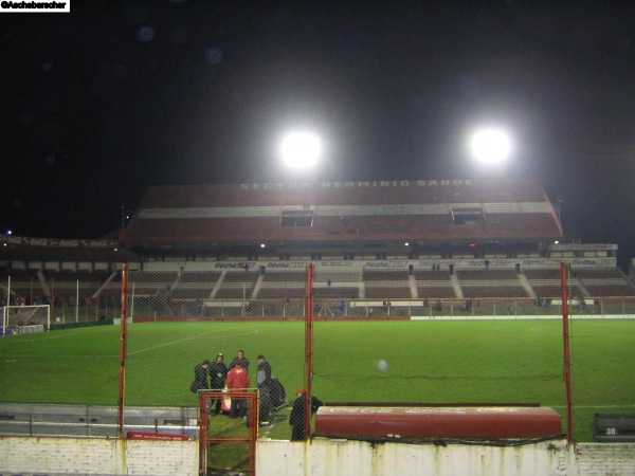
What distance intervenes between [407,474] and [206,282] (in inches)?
1373

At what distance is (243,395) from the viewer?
713 centimetres

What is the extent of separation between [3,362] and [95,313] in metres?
18.2

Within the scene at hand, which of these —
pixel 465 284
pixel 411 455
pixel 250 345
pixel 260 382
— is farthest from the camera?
pixel 465 284

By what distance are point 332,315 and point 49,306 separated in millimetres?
17568

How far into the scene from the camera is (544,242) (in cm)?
5325

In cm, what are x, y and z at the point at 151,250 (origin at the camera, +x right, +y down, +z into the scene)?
(-1715, 126, 5666)

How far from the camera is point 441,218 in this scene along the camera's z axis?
55250mm

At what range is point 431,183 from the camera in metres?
60.1

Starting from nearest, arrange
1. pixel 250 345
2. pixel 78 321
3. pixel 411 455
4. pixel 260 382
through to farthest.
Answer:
pixel 411 455 → pixel 260 382 → pixel 250 345 → pixel 78 321

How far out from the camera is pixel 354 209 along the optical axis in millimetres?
57125

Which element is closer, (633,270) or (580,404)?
(580,404)

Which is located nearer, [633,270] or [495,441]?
[495,441]

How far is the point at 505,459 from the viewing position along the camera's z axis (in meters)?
6.68

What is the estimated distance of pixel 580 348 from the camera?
20.4 meters

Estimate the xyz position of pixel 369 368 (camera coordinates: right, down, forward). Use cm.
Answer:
(155, 387, 1619)

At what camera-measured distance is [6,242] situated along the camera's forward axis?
4234 centimetres

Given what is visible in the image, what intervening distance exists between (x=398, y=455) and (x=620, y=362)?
1277 centimetres

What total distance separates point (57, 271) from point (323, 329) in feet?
91.5

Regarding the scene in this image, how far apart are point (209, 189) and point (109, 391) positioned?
164 feet

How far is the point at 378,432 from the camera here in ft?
22.8

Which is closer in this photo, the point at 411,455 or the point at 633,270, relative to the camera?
the point at 411,455

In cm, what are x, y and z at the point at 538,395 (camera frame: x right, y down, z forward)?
(480, 342, 1191)
